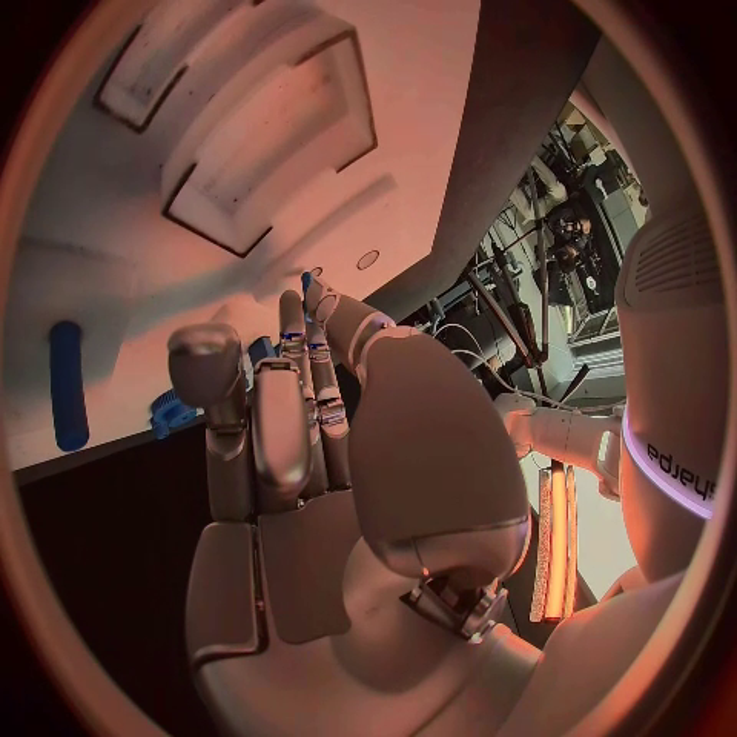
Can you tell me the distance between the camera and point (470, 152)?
112mm

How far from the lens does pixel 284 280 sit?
5.27 inches

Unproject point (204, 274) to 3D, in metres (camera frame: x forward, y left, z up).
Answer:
(0.088, 0.085, 0.040)

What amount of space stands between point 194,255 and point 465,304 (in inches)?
63.24

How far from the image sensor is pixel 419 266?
0.292m

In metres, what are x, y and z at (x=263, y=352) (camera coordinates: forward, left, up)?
(0.176, 0.091, 0.011)

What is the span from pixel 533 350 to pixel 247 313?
78.7 centimetres

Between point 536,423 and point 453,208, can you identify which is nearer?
point 453,208

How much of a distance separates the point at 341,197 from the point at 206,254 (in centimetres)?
7.5

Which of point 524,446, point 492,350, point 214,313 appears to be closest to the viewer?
point 214,313

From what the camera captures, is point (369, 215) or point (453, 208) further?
point (453, 208)

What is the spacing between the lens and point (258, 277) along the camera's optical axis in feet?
0.387

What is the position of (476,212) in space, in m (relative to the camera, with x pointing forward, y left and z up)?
(0.215, -0.147, 0.161)

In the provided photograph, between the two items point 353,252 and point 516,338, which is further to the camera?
point 516,338

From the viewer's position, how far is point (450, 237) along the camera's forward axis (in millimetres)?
251

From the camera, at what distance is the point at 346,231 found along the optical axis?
0.125 meters

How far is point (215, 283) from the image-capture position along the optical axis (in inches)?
3.87

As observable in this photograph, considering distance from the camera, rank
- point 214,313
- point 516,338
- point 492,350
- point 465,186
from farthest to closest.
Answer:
point 492,350 > point 516,338 > point 465,186 > point 214,313

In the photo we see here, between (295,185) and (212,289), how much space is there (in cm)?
7.5

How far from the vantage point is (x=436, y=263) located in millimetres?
323

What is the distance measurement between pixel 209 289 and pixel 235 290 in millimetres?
19

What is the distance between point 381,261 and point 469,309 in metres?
1.417

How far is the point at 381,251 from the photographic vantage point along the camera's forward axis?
17.8 centimetres
